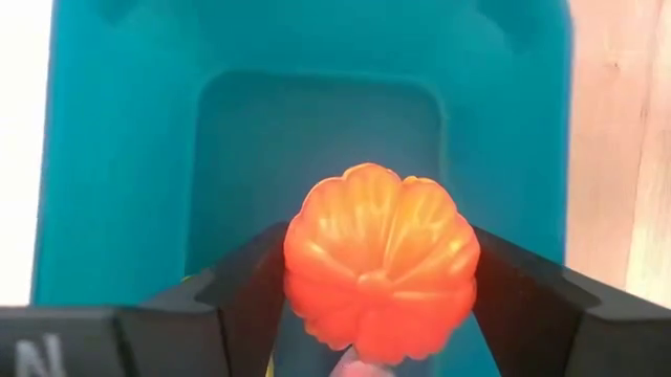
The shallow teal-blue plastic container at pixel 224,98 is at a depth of 15 cm.
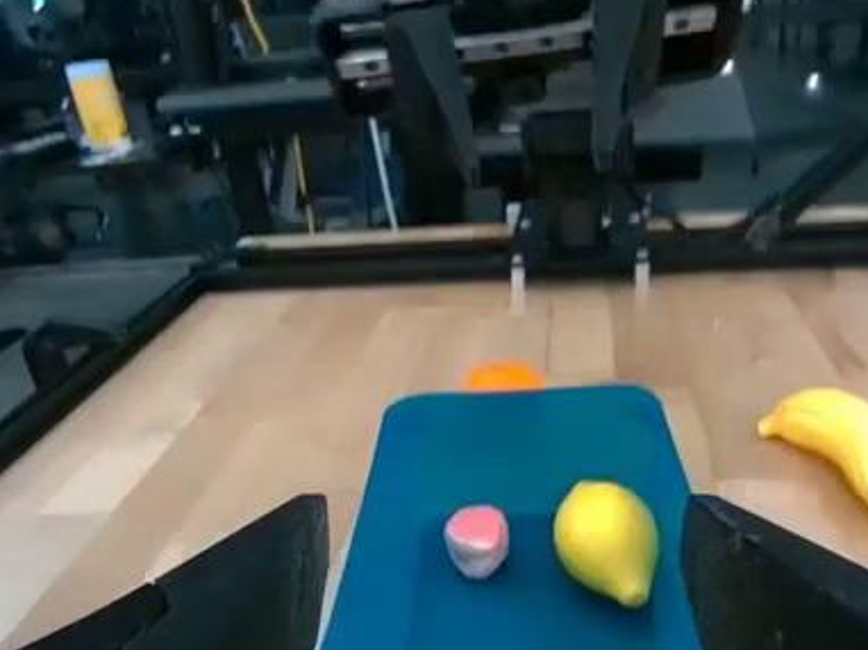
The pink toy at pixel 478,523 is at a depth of 33 cm.
